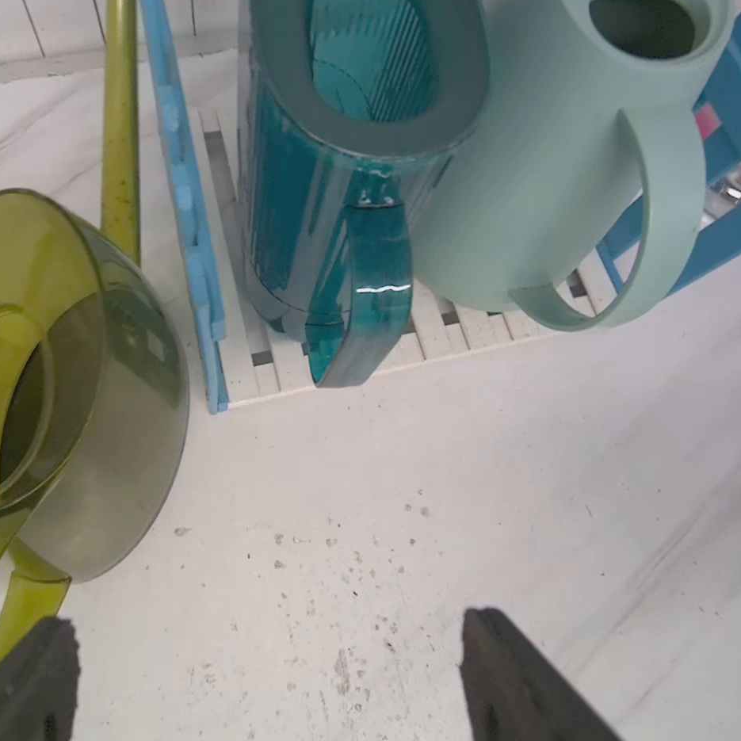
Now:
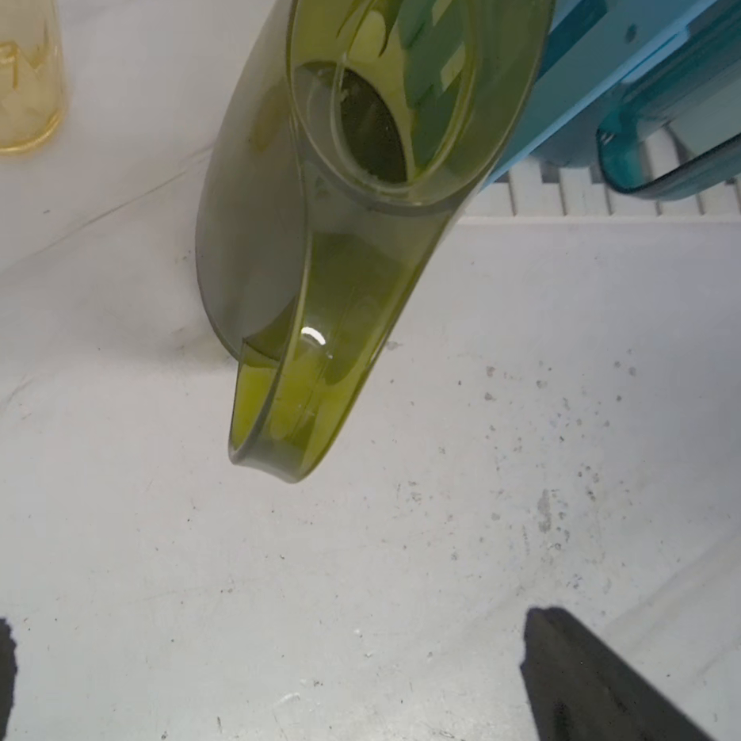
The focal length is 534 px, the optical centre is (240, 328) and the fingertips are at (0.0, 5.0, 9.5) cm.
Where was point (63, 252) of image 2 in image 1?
out of view
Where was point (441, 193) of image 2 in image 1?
[23, 494]
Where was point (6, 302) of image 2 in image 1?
out of view
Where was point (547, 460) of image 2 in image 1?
[341, 618]
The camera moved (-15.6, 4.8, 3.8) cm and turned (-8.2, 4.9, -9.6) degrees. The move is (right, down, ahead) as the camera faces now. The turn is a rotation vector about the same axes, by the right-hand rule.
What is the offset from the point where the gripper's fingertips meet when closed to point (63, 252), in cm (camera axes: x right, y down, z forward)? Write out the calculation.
Same point in image 1: out of view, so can't triangulate
Depth by eye: about 25.9 cm
Right of the camera: about -8.6 cm
Down from the camera: about -3.5 cm
From the fingertips = (right, down, depth) - fingertips = (-8.6, -3.5, 25.9) - (0.0, 5.0, 9.5) = (-8.6, -8.5, 16.4) cm
Between the fingers? no
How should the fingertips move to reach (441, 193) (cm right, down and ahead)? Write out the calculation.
Same point in image 1: (23, 494)
Lens distortion: small
With the camera's turn undone = (23, 494) rotated by (8.2, -4.9, 9.6) degrees = (-44, 376)
Disparity in x = -44 - 441 = -485 px
Pixels from centre = -44 - 240 = -284 px
Depth = (focal length * move right - pixels from centre * move ahead) / disparity = (534 * (-15.6) - (-284) * 3.8) / (-485) = (-8330.4 - (-1079.2)) / (-485) = -7251.2 / (-485) = 15.0 cm
Right of the camera: about 5.6 cm
Down from the camera: about -3.5 cm
From the fingertips = (right, down, depth) - fingertips = (5.6, -3.5, 15.0) - (0.0, 5.0, 9.5) = (5.6, -8.5, 5.5) cm
Between the fingers? no
